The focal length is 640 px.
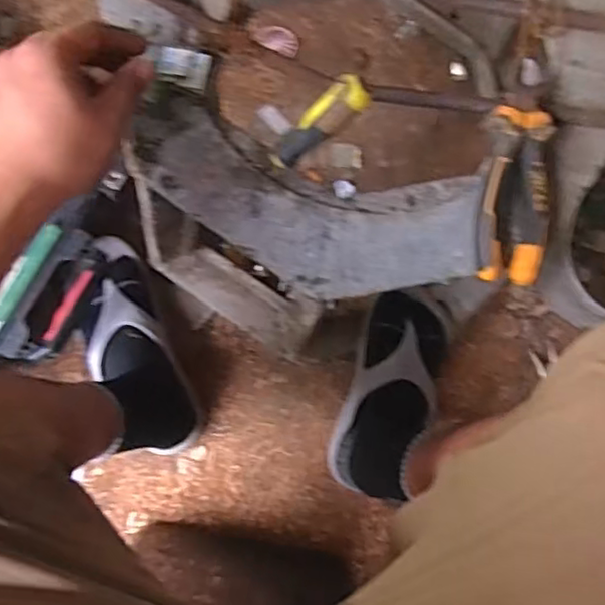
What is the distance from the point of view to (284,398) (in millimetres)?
813

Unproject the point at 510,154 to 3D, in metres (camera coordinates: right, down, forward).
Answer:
(0.145, -0.103, 0.445)

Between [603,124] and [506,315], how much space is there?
0.39 metres

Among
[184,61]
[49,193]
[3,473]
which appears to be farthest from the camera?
[184,61]

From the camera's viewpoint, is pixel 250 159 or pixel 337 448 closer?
pixel 250 159

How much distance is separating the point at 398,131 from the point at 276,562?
1.971ft

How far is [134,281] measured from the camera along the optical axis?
760mm

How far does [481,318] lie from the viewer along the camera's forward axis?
813mm

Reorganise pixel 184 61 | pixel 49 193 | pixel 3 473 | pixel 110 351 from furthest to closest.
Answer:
pixel 110 351, pixel 184 61, pixel 3 473, pixel 49 193

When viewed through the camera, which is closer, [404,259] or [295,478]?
[404,259]

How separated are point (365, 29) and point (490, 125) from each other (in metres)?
0.45

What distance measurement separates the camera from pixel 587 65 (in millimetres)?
484

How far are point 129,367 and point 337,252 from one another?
1.275ft

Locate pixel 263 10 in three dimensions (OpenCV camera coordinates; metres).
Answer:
(-0.050, -0.383, 0.834)

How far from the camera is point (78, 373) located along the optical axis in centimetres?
80.5

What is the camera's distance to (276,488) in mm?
815

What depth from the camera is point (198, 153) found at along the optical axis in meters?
0.46

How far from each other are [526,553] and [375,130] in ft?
1.96

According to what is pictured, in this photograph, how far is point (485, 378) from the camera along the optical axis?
82.0 centimetres

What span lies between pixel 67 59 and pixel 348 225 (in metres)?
0.21

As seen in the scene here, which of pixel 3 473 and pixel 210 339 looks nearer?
pixel 3 473

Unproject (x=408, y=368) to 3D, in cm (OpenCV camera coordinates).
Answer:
(12.0, 7.4, 73.0)

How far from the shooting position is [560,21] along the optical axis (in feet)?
1.51
